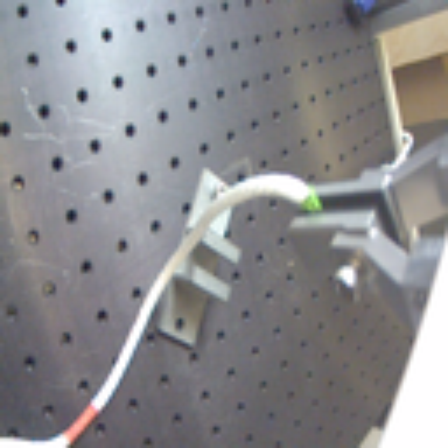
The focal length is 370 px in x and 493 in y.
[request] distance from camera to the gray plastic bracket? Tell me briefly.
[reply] That's 22.0 cm.
